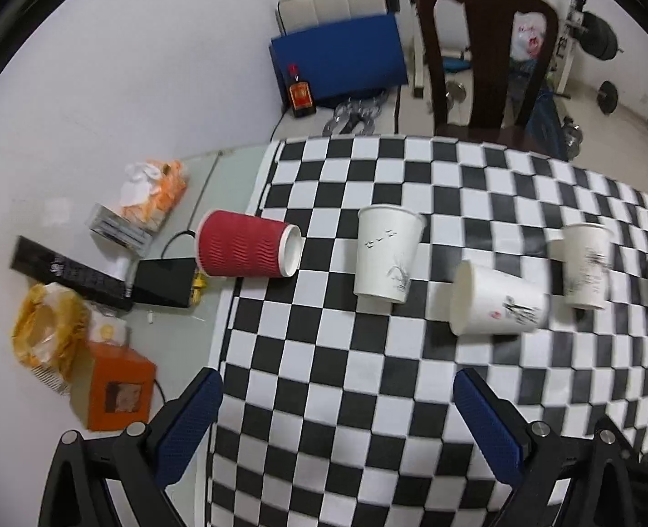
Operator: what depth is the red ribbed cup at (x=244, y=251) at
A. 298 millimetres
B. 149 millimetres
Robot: A
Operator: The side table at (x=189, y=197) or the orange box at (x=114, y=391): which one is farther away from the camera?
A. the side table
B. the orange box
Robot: A
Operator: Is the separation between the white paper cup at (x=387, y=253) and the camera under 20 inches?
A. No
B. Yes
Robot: B
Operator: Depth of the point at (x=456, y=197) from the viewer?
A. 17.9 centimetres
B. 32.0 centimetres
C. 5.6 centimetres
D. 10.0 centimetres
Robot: B
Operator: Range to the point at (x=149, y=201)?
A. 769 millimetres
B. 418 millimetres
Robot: B
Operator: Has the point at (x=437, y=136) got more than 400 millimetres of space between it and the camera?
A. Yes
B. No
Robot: A
